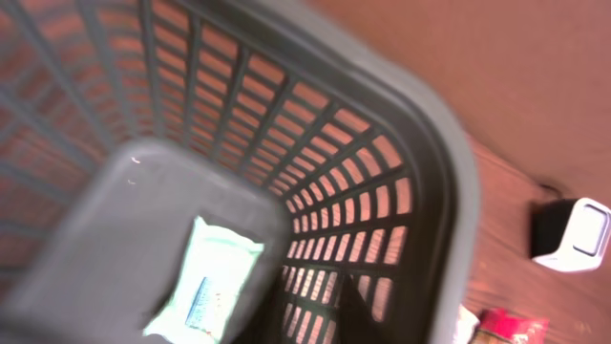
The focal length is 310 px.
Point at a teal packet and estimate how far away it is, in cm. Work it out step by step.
Position in the image: (221, 253)
Edges: (178, 278), (234, 303)
Apparent span = sqrt((234 - 178)^2 + (303 - 278)^2) = 61 px
Real span: about 6.8 cm
Depth = focal length * real span / apparent span = 310 * 6.8 / 61 = 34.6 cm
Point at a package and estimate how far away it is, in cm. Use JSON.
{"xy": [503, 329], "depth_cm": 45.7}
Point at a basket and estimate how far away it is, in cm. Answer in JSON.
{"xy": [287, 118], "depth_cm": 25.3}
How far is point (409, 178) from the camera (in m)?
0.22
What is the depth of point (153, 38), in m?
0.23
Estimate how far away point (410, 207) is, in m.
0.21
